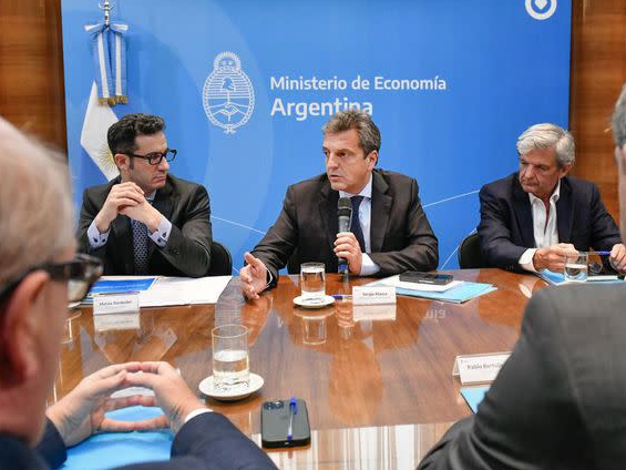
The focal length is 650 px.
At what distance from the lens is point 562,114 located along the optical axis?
4.69 m

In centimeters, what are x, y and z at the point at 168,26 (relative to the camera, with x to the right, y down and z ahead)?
(-97, -141, 445)

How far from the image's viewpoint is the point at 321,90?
15.0ft

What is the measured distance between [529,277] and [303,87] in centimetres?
231

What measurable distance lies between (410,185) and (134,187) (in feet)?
4.77

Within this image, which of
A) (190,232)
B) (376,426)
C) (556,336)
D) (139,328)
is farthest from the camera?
(190,232)

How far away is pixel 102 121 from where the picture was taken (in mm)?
4464

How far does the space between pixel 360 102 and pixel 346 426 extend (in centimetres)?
344

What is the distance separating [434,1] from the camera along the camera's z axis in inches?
178

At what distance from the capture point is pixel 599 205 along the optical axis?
3.56m

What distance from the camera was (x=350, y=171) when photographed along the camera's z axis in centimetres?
338

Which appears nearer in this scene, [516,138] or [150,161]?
[150,161]

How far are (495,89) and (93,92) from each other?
2789 millimetres

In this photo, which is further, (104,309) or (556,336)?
(104,309)

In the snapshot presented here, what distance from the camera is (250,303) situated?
2557 millimetres

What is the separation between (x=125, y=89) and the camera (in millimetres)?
4444

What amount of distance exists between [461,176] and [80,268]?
4222 mm

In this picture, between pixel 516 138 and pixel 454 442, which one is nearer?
pixel 454 442

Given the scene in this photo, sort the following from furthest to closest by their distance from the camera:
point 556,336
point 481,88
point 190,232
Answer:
point 481,88
point 190,232
point 556,336

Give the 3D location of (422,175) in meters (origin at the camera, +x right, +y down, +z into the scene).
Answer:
(0.79, -0.43, 4.68)

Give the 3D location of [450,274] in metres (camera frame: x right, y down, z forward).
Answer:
(0.62, 0.18, 2.91)

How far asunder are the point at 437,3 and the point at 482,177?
4.15 feet

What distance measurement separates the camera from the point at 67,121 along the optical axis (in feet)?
14.8
